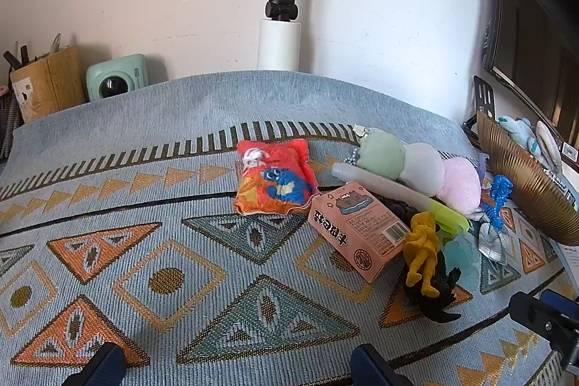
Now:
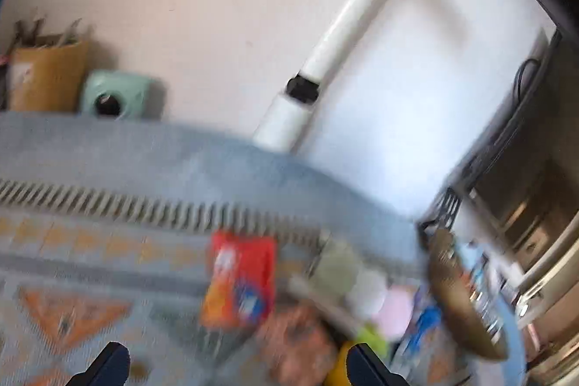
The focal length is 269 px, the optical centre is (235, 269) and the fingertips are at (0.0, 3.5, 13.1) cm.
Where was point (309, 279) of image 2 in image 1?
[353, 165]
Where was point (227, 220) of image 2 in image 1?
[249, 133]
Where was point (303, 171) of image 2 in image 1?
[320, 84]
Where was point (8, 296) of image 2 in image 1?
[37, 253]
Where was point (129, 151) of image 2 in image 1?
[142, 112]
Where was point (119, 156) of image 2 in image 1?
[133, 119]
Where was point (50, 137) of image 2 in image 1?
[66, 129]
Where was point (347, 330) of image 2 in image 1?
[415, 203]
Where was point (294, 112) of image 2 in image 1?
[284, 30]
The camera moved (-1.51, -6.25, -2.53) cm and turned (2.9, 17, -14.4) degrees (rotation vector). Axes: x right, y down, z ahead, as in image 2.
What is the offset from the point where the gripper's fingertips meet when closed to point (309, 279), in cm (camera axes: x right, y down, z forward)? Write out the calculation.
Match in image 1: (353, 165)
Lens distortion: too large to triangulate
Estimated depth ≈ 23.7 cm
Right of the camera ≈ 6.7 cm
Down from the camera ≈ 1.0 cm
Offset = (right, down, depth) − fingertips = (6.7, 1.0, 23.7) − (0.0, 3.5, 13.1) = (6.7, -2.5, 10.6) cm
Between the fingers? no
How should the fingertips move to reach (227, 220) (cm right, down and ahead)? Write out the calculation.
Match in image 1: (249, 133)
Lens distortion: too large to triangulate
Estimated depth ≈ 24.1 cm
Right of the camera = (x − centre x) × depth ÷ focal length = (227 − 235) × 24.1 ÷ 269 = -0.7 cm
Down from the camera = (y − centre y) × depth ÷ focal length = (220 − 269) × 24.1 ÷ 269 = -4.4 cm
Offset = (right, down, depth) − fingertips = (-0.7, -4.4, 24.1) − (0.0, 3.5, 13.1) = (-0.7, -7.9, 11.0) cm
Between the fingers? no
